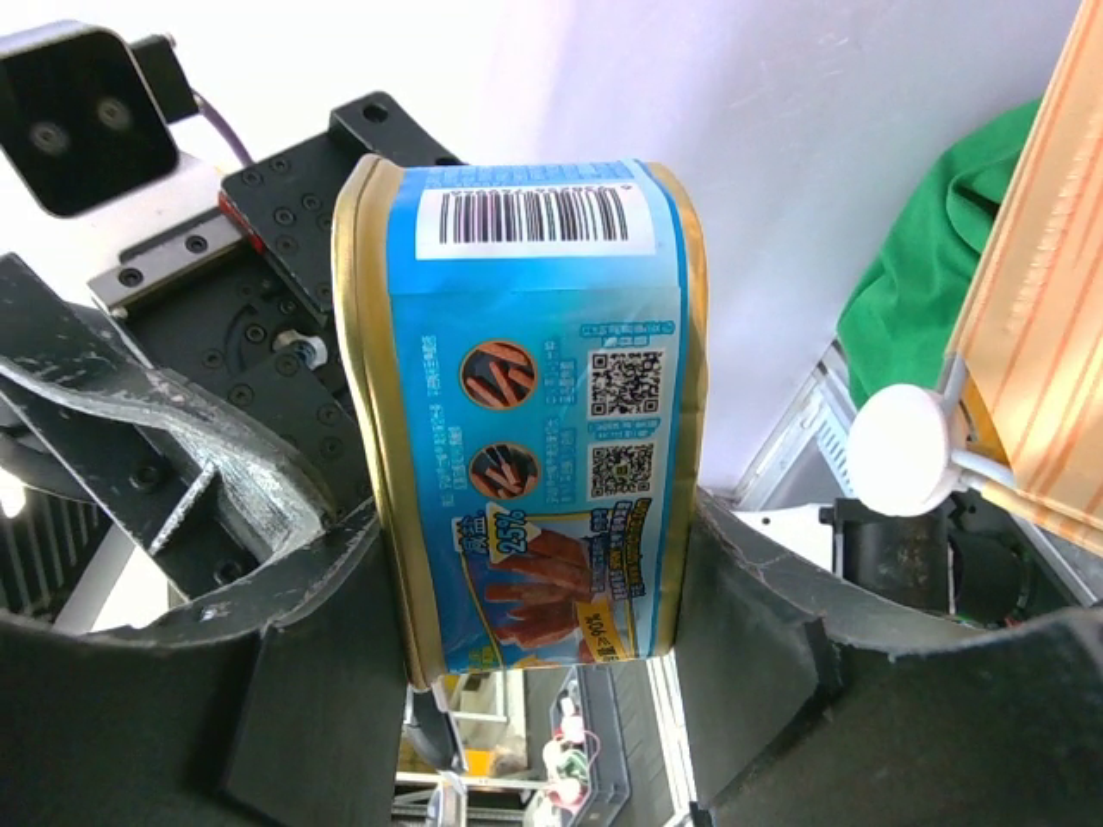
distance camera to the can seen at column 523, row 305:
3.6 in
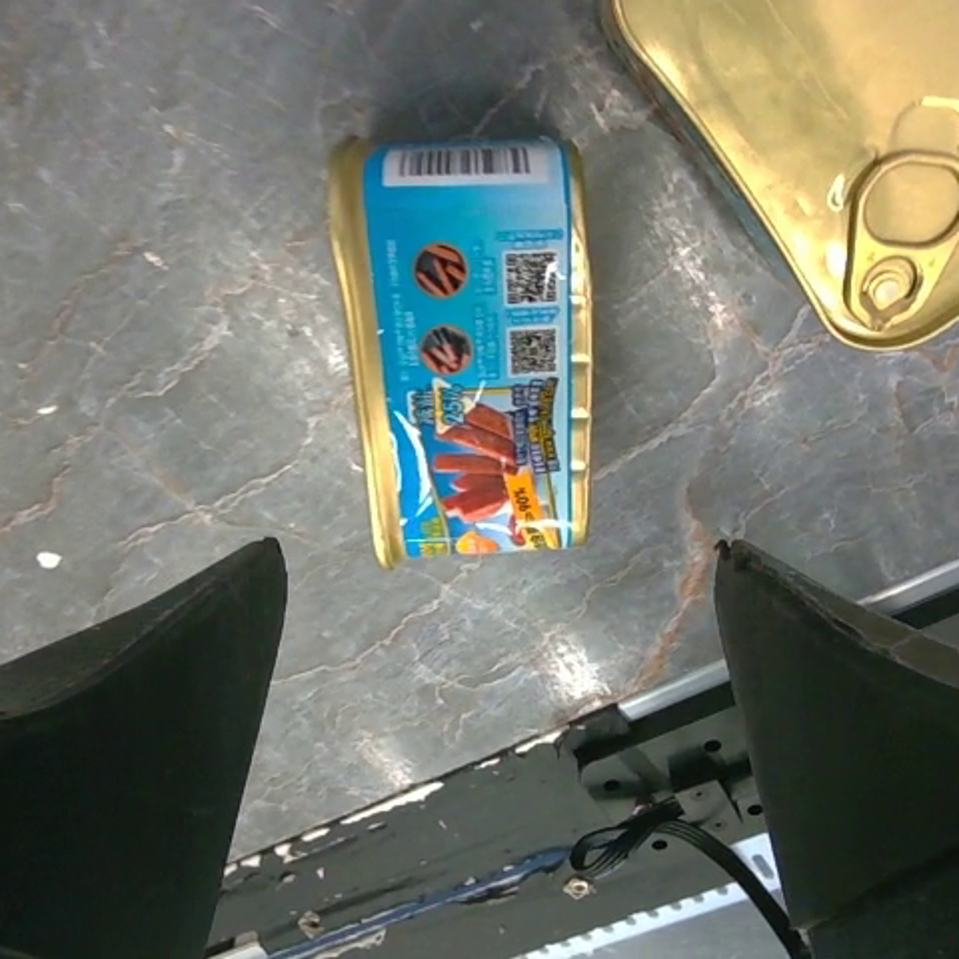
distance camera to the Spam can seen at column 460, row 240:
6.0 in
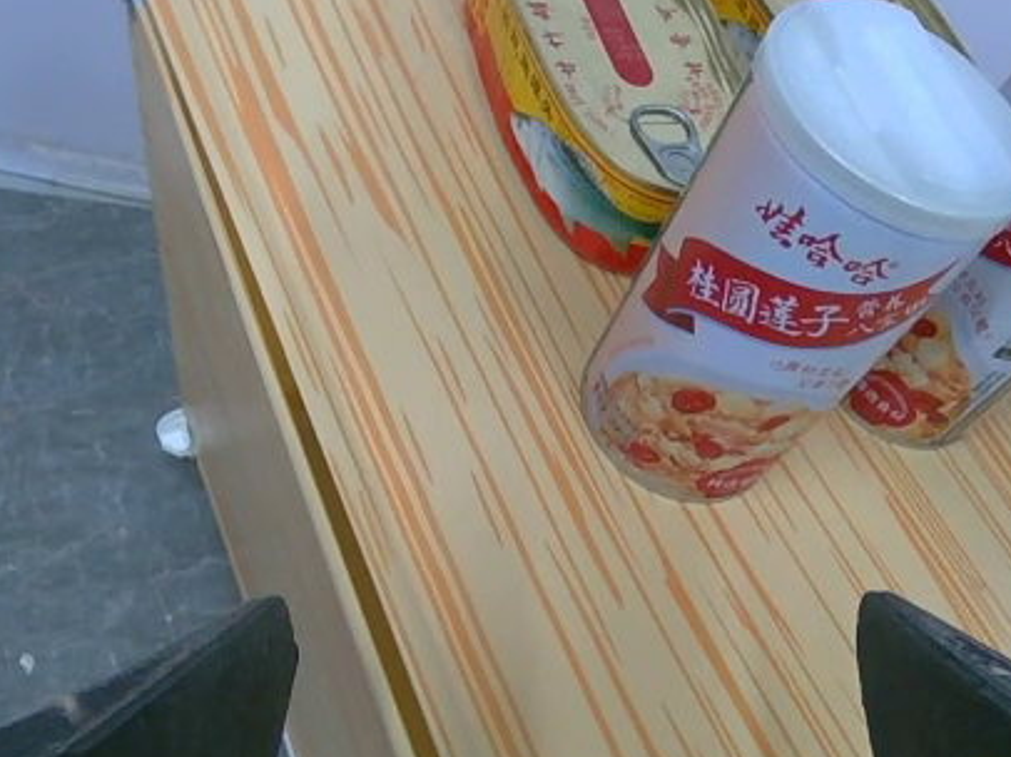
distance camera to the tall white-lidded can seen at column 865, row 165:
7.4 in
